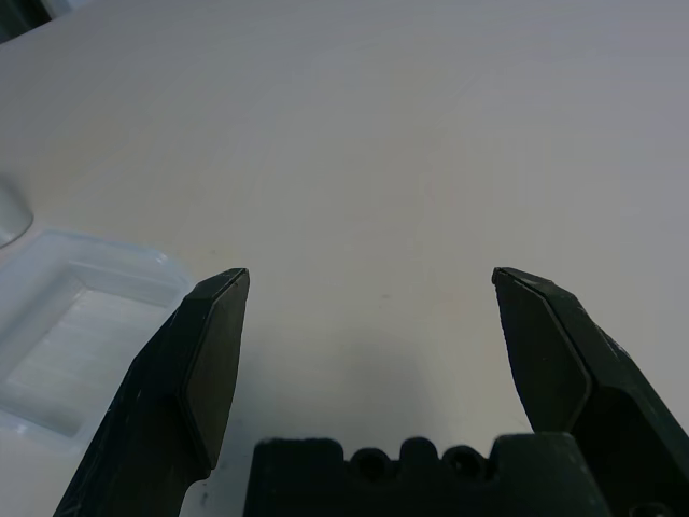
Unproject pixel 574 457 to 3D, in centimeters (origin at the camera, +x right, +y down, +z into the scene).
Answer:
(3.3, 2.8, 5.8)

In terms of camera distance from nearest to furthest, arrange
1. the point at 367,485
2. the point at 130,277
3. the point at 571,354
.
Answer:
the point at 367,485
the point at 571,354
the point at 130,277

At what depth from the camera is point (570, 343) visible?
0.085 meters

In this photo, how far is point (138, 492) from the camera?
68 mm

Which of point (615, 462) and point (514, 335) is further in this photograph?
point (514, 335)

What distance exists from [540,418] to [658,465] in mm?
29

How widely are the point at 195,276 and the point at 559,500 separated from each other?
0.257 m

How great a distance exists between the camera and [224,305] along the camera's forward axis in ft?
0.347

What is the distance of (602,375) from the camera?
7.6 centimetres

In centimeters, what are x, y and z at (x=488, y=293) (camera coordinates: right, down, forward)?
(8.6, 2.0, 24.0)

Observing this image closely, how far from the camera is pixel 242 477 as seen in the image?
0.192 metres

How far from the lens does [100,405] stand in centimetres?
22.7

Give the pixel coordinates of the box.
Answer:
(74, 322)

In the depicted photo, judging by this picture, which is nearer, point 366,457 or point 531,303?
point 366,457

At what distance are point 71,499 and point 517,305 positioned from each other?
0.328 ft

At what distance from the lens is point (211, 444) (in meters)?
0.089

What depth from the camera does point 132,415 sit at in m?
0.072

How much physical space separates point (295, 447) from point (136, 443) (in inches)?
1.10
